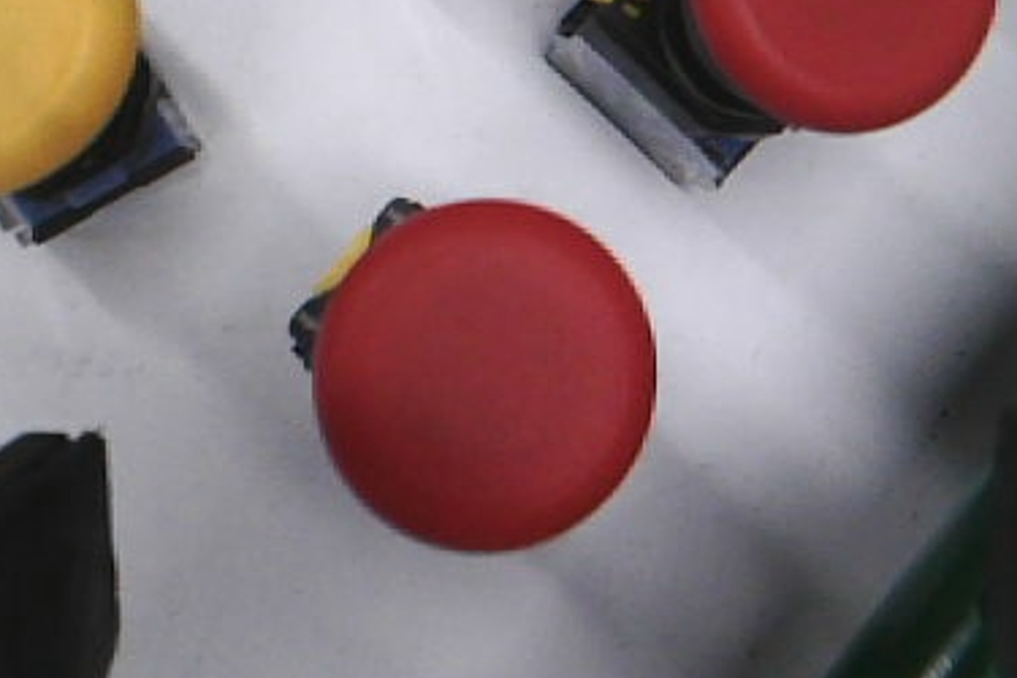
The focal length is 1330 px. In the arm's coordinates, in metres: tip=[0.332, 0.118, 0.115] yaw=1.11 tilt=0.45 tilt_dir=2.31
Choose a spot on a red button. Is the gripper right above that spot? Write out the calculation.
Red button: pixel (484, 356)
Going straight down, the gripper lands at: (490, 529)
Offset right in the picture ~ -0.001 m
Offset up in the picture ~ 0.018 m
Picture right, in the arm's axes = (cos(yaw), sin(yaw)) = (cos(1.11), sin(1.11)) = (0.445, 0.896)
Picture up, in the arm's axes = (-sin(yaw), cos(yaw)) = (-0.896, 0.445)
Move = offset right * picture right + offset up * picture up = -0.001 * (0.445, 0.896) + 0.018 * (-0.896, 0.445) = (-0.017, 0.007) m
Goal = tip + move = (0.332, 0.118) + (-0.017, 0.007) = (0.315, 0.125) m
Distance to move = sqrt((-0.017)**2 + 0.007**2) = 0.018 m
Lined up (within 0.02 m)? 0.018 < 0.02, so yes
